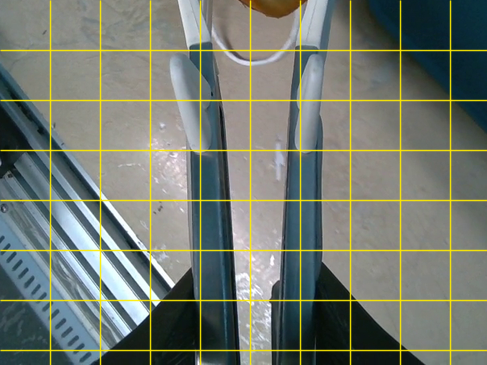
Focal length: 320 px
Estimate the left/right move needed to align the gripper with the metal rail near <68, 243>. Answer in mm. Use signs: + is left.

192

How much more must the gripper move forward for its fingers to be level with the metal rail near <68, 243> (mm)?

174

